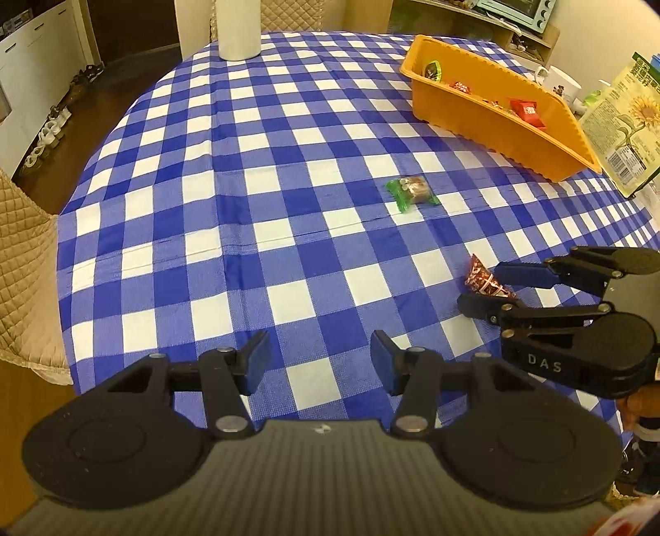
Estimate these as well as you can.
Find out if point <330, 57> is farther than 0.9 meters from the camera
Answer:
no
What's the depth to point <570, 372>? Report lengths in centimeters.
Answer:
9.7 centimeters
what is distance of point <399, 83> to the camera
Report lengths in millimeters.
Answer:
384 millimeters
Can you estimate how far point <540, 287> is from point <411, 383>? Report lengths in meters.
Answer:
0.166 meters
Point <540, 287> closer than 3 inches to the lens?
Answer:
no
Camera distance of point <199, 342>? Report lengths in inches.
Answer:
7.2 inches
